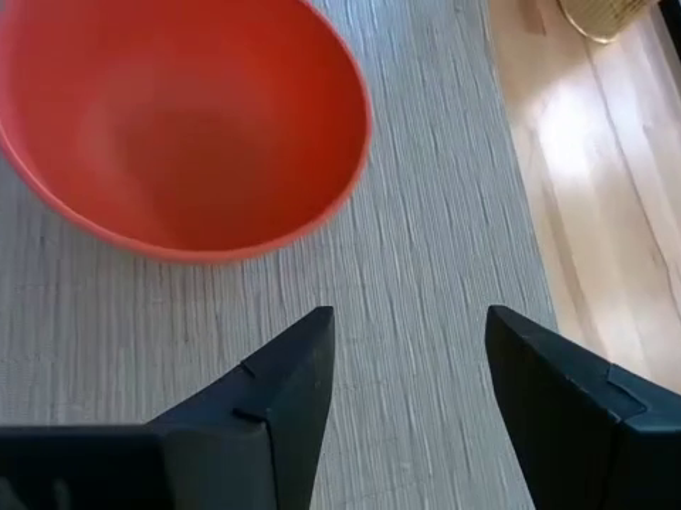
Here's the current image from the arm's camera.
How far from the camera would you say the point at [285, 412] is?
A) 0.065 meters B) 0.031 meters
A
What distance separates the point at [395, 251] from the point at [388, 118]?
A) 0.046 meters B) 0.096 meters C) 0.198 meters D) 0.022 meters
B
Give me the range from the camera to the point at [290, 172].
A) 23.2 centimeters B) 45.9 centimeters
A
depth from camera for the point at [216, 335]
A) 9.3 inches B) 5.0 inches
A
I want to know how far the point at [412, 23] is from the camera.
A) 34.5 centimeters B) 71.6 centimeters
A
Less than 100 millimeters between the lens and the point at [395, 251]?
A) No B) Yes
A
